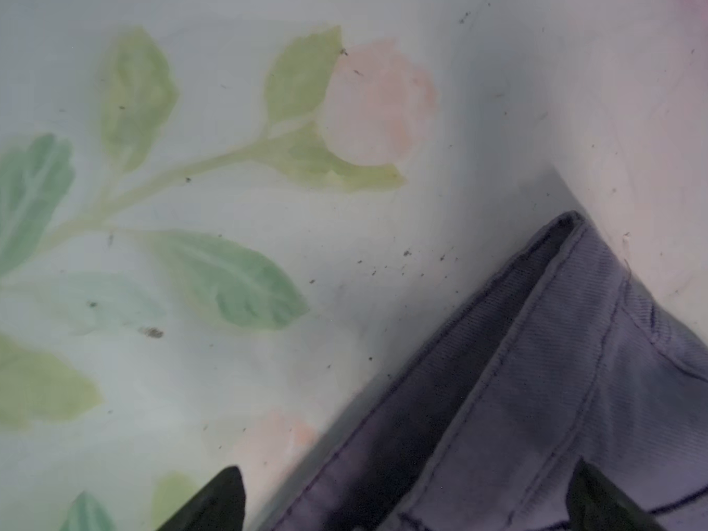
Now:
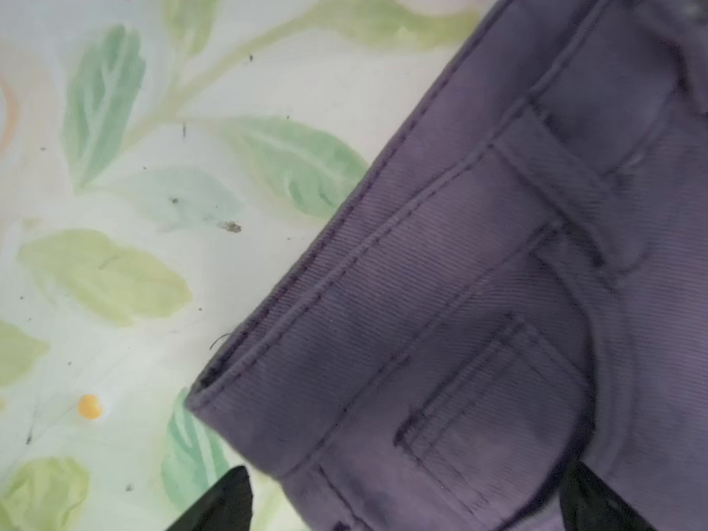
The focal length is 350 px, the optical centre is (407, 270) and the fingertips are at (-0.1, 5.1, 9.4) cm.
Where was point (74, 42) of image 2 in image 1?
out of view
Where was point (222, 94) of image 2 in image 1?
[154, 209]
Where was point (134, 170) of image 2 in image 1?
[49, 272]
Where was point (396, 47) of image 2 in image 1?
[326, 186]
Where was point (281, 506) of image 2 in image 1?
out of view
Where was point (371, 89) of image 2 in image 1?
[301, 218]
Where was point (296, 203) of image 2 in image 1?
[222, 313]
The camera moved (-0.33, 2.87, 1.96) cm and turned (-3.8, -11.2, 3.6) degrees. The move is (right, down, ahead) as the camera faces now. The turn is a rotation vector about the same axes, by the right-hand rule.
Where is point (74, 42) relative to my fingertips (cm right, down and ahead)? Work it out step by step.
Match in image 1: out of view, so can't triangulate
Depth by eye ≈ 10.7 cm
Right of the camera ≈ -10.2 cm
Down from the camera ≈ -6.5 cm
From the fingertips = (right, down, depth) - fingertips = (-10.2, -6.5, 10.7) - (-0.1, 5.1, 9.4) = (-10.1, -11.6, 1.3) cm
Between the fingers? no
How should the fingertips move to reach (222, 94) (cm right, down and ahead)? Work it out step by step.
Match in image 1: (154, 209)
Lens distortion: small
Corrected for the turn = (154, 209) rotated by (3.8, 11.2, -3.6) degrees = (241, 205)
Disparity in y = 205 - 94 = 111 px
Pixels from centre = 205 - 270 = -65 px
Depth = (focal length · move down - pixels from centre · move ahead) / disparity = (350 · 2.87 - (-65) · 1.96) / 111 = (1004.5 - (-127.4)) / 111 = 1131.9 / 111 = 10.2 cm
Right of the camera ≈ -5.4 cm
Down from the camera ≈ -4.8 cm
From the fingertips = (right, down, depth) - fingertips = (-5.4, -4.8, 10.2) - (-0.1, 5.1, 9.4) = (-5.3, -9.9, 0.8) cm
Between the fingers? no
